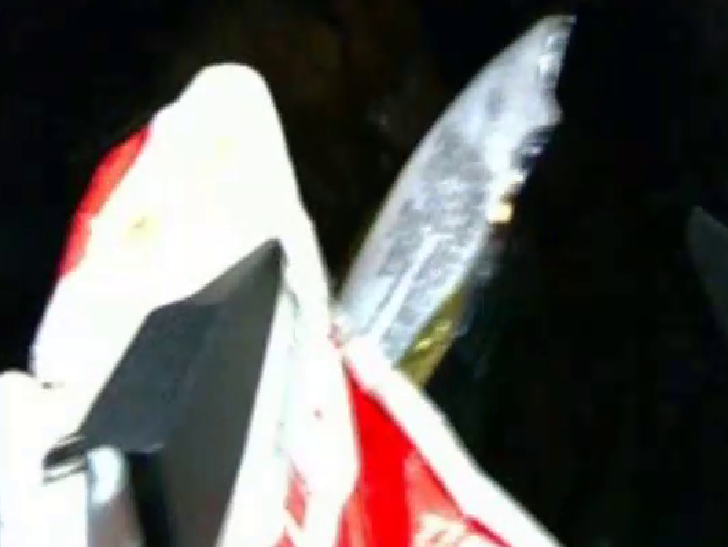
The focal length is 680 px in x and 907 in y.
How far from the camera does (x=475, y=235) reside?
0.207 meters

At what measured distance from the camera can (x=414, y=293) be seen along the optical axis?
21.4 centimetres

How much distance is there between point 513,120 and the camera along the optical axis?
205mm

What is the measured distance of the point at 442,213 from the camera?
216 mm
